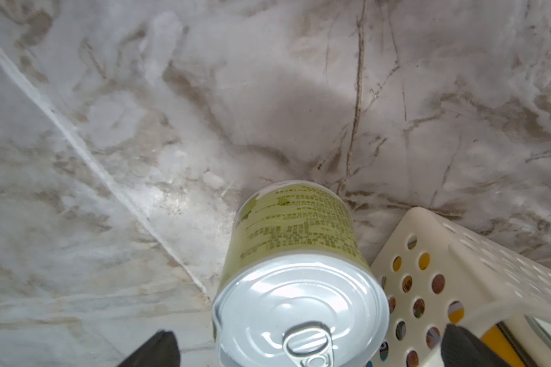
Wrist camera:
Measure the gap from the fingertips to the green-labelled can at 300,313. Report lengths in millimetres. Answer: 16 millimetres
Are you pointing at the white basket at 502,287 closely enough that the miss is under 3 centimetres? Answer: no
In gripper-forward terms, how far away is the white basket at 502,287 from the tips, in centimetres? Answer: 1.1 centimetres
